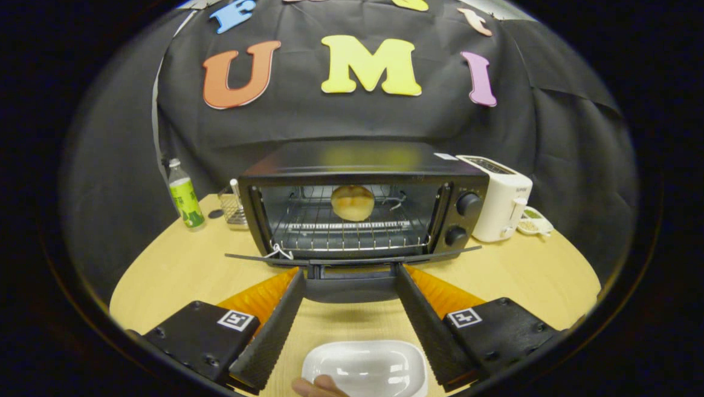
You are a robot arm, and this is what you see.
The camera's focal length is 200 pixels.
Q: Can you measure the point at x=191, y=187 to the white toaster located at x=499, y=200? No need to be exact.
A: Around 67 cm.
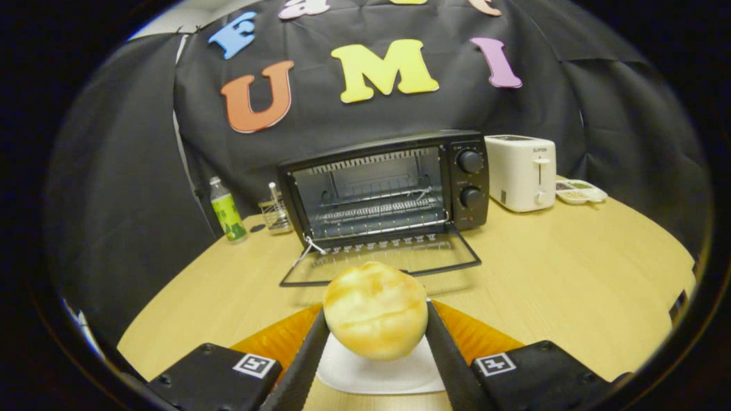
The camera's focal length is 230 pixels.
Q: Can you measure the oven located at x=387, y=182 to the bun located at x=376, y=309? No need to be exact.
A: Around 47 cm.
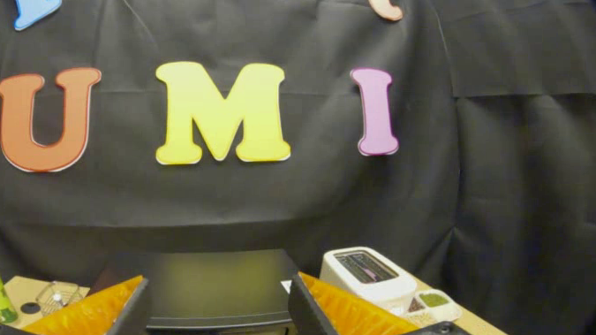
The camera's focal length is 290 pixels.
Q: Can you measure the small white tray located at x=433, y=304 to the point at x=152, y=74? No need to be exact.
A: Around 86 cm.
